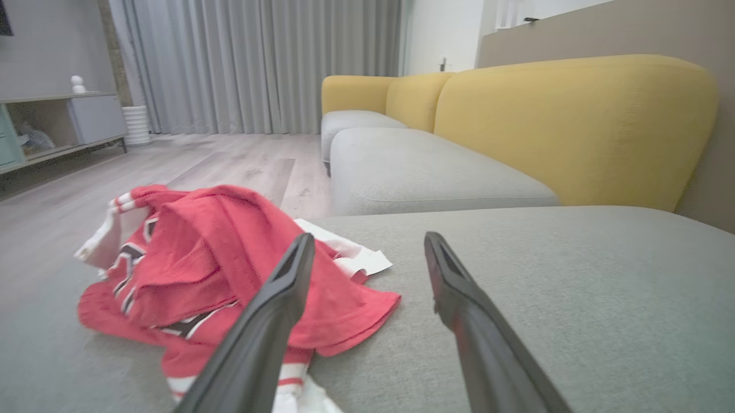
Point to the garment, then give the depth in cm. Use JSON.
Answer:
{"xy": [218, 270], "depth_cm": 18.0}

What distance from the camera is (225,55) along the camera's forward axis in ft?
10.083

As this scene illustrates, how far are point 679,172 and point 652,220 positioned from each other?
0.356m

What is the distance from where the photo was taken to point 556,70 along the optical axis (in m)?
0.814

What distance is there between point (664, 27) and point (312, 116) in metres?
3.238

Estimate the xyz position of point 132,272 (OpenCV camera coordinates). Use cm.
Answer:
(-15.5, 3.5, 18.0)

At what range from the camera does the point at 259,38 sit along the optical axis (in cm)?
306.3

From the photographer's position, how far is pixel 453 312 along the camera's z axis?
80 millimetres

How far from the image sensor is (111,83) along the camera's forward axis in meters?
2.526

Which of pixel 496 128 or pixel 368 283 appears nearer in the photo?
pixel 368 283

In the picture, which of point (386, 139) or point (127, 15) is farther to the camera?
point (127, 15)

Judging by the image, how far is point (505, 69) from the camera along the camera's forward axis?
3.535 feet

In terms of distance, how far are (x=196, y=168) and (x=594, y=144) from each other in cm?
220.7

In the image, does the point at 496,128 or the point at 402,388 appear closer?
the point at 402,388

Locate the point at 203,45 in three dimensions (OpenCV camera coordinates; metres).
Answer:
(-1.804, -1.924, 2.995)

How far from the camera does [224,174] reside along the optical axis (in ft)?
6.196

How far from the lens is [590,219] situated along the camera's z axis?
460mm

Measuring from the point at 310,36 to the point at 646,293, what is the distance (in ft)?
12.172
